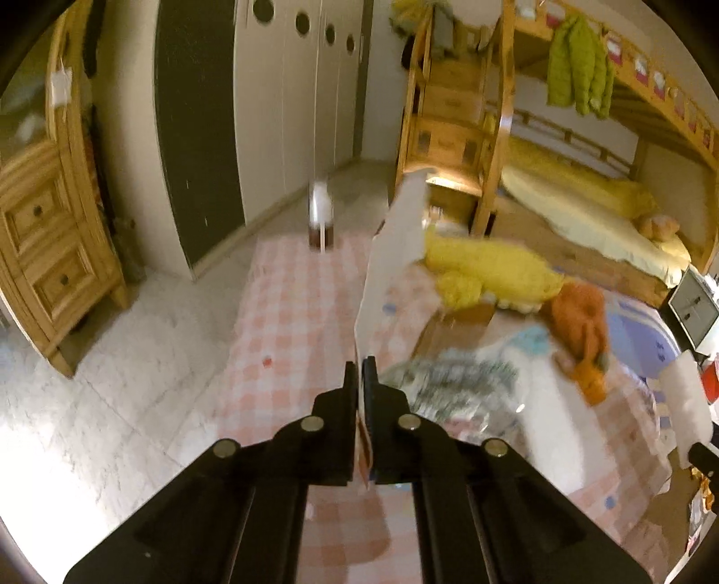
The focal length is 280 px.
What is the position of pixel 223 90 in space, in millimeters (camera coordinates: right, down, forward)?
(-495, -786, 699)

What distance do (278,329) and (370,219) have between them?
49.12 inches

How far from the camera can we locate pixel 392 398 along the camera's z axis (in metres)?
0.093

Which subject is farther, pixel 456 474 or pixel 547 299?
pixel 547 299

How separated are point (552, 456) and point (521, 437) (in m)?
0.028

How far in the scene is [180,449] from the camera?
1.642 ft

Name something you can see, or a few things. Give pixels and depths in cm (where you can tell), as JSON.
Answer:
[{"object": "flat white card", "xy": [388, 277]}, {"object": "small white-capped bottle", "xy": [320, 220], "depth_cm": 32.7}]

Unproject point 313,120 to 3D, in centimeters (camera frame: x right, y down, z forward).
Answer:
(-27.5, -112.8, 141.5)

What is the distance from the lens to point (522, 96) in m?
1.613

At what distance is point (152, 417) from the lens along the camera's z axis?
0.543 m

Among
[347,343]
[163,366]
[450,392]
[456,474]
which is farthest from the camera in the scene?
[163,366]

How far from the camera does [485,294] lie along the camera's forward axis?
0.903 ft

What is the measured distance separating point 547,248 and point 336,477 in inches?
58.74

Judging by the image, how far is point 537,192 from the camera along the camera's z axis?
3.290 feet

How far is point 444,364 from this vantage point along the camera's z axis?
0.198 metres

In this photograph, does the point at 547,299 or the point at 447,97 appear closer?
the point at 547,299

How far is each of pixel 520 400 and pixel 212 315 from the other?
907mm

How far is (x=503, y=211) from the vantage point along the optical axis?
1.135m
